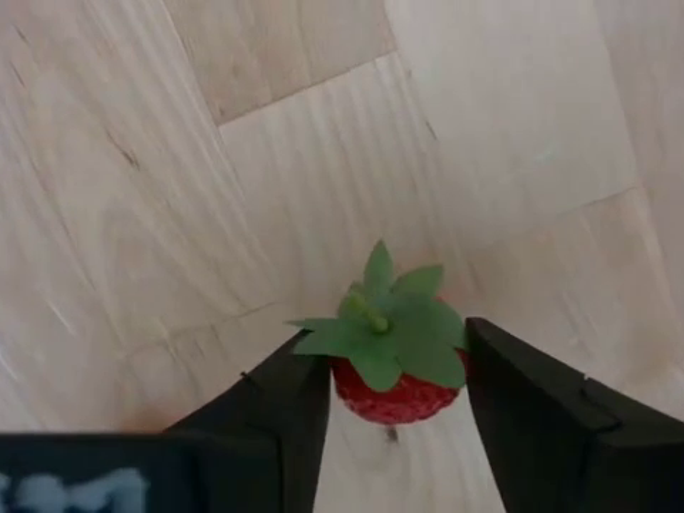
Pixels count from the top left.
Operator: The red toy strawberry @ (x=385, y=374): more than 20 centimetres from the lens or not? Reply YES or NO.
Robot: NO
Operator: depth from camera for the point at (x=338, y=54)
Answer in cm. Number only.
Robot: 11.1
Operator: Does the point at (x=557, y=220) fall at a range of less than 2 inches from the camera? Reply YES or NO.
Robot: NO
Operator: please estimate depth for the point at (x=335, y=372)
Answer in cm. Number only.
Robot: 9.8
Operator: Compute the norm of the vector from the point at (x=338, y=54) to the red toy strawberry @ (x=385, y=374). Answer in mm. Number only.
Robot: 75
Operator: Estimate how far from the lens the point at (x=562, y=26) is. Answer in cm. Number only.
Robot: 10.9
